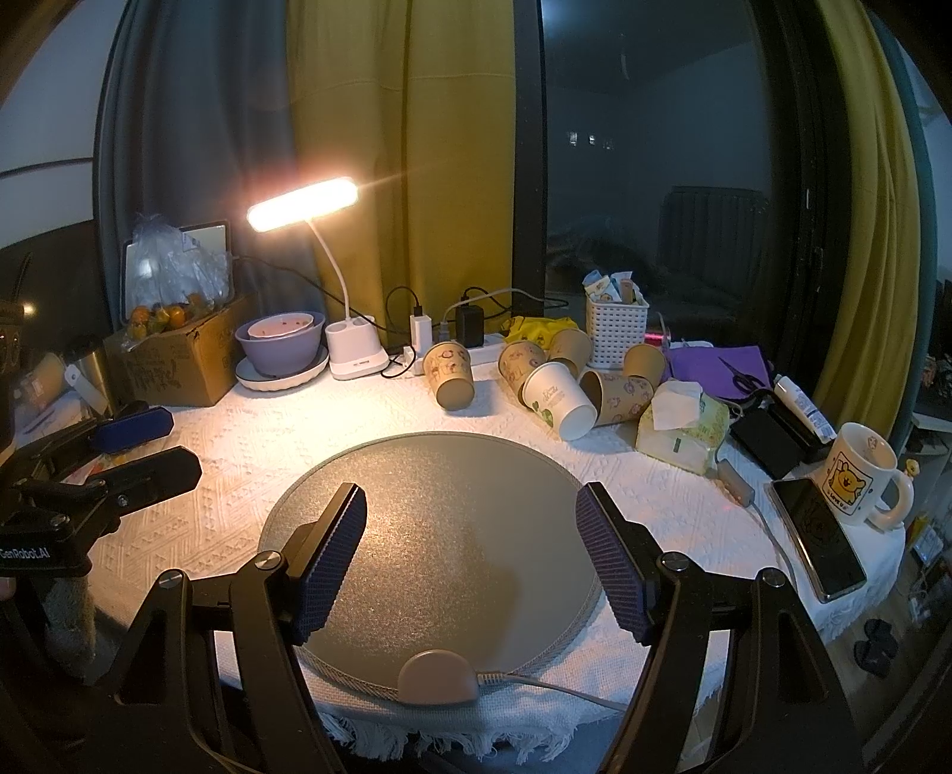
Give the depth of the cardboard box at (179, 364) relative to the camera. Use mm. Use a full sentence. From where the picture was taken, the cardboard box at (179, 364) is about 446 mm away.
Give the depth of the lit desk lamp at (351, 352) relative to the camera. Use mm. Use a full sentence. From where the picture was taken, the lit desk lamp at (351, 352) is about 619 mm away.
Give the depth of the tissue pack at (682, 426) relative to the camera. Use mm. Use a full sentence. From where the picture was taken, the tissue pack at (682, 426) is about 345 mm away.
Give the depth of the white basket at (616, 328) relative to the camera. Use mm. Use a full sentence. From where the picture was taken, the white basket at (616, 328) is about 570 mm away.
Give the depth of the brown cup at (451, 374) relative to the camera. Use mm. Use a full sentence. From where the picture was taken, the brown cup at (451, 374) is about 482 mm away.
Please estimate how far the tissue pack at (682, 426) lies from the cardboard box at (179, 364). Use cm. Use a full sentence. The actual distance between the tissue pack at (682, 426) and the cardboard box at (179, 364) is close to 70.0 cm.
